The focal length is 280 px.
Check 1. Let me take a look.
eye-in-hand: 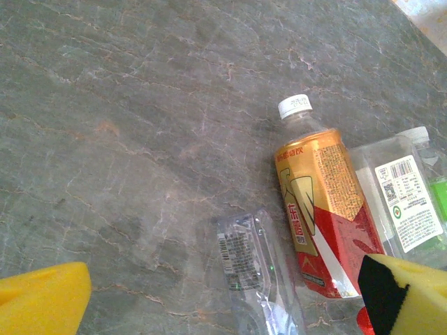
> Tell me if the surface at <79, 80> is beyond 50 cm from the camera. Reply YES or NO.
NO
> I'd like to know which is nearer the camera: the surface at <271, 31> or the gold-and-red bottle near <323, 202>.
The gold-and-red bottle near <323, 202>
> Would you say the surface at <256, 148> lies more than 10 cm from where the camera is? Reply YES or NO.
YES
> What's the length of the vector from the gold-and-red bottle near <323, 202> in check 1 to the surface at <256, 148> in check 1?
9.0 cm
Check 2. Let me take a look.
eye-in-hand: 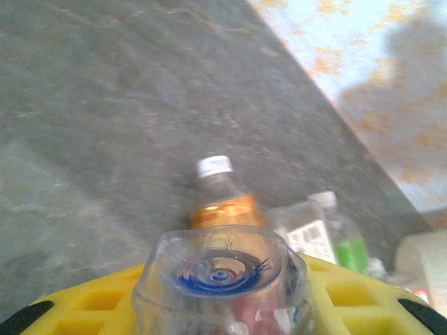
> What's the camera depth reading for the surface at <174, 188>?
27.2 cm
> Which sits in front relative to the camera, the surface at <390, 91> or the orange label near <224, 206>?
The orange label near <224, 206>
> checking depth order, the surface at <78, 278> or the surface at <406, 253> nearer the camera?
The surface at <78, 278>
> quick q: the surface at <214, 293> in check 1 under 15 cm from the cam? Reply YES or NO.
NO
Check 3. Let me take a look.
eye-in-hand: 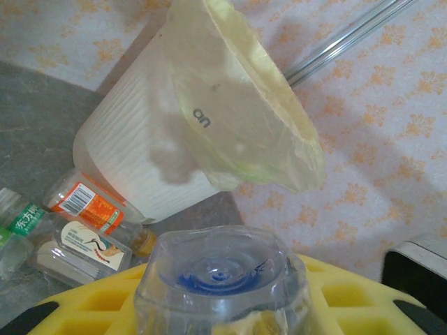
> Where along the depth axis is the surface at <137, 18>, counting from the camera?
44.2 cm
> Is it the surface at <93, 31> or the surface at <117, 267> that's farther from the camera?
The surface at <93, 31>
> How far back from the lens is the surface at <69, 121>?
45.3 cm
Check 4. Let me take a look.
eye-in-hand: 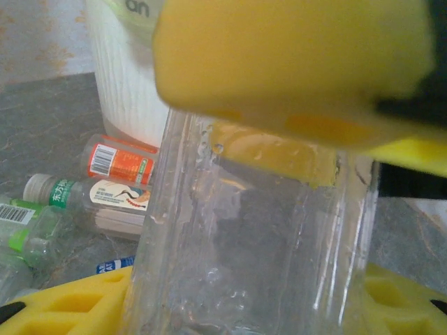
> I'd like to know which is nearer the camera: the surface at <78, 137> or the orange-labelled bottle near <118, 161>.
The orange-labelled bottle near <118, 161>
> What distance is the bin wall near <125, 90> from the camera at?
32.5 cm
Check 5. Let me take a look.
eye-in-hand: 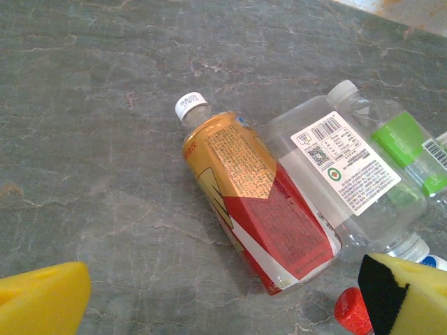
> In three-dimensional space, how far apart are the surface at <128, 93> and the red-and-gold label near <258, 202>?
19.8 cm
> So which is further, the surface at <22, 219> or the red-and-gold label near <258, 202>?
The surface at <22, 219>
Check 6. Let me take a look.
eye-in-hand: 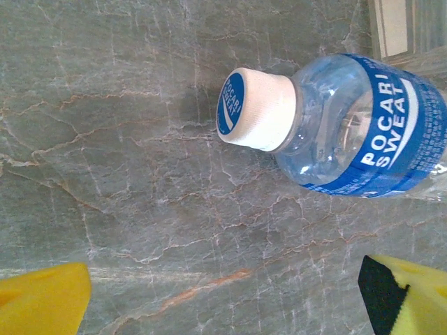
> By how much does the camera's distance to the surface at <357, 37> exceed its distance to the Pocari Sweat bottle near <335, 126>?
6.0 cm
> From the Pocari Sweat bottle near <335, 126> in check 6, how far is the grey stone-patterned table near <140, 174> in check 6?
8.8 cm
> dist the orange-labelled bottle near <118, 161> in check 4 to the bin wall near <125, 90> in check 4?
8.6 cm
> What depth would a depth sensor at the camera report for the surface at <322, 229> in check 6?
18.4 cm
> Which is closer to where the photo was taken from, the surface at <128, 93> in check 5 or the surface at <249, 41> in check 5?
The surface at <128, 93> in check 5
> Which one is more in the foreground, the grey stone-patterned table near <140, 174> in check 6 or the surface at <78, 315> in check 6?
The surface at <78, 315> in check 6
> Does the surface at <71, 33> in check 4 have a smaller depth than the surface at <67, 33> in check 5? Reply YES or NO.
NO
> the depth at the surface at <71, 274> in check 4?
30.2 cm
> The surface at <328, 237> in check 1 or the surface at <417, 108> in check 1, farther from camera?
The surface at <417, 108> in check 1
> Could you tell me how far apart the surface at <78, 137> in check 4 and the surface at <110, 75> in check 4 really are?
14.5 cm
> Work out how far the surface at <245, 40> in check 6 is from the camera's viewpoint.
13.9 cm
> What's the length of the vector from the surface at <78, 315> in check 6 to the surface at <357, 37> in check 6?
19.8 cm
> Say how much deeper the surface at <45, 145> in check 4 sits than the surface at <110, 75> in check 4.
7.1 cm
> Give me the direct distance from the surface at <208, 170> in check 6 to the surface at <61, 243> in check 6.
7.6 cm
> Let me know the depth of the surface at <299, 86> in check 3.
71.4 cm
